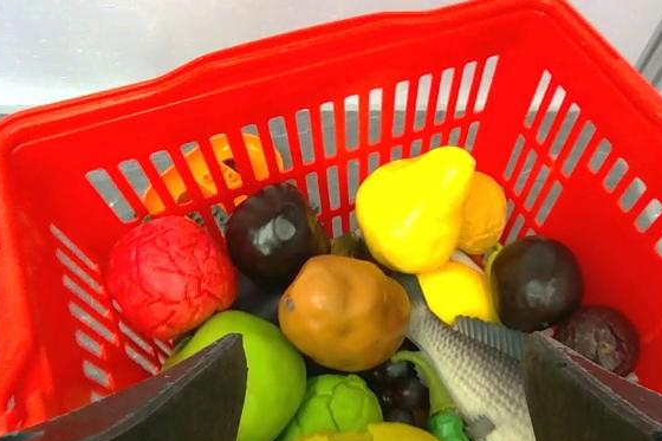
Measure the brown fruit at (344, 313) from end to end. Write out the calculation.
Physical span ≈ 6.2 cm
Edge pixels: (312, 358), (378, 269)
Span in the image = √((378 - 312)² + (358 - 269)²) = 111 px
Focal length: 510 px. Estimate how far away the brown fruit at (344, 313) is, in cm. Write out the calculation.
Distance from the camera = focal length × physical span / span in the image = 510 × 6.2 / 111 = 28.5 cm
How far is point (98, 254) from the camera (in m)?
0.276
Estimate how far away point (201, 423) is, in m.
0.113
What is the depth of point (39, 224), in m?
0.227
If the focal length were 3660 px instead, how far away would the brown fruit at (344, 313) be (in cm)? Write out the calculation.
Distance from the camera = focal length × physical span / span in the image = 3660 × 6.2 / 111 = 204.4 cm
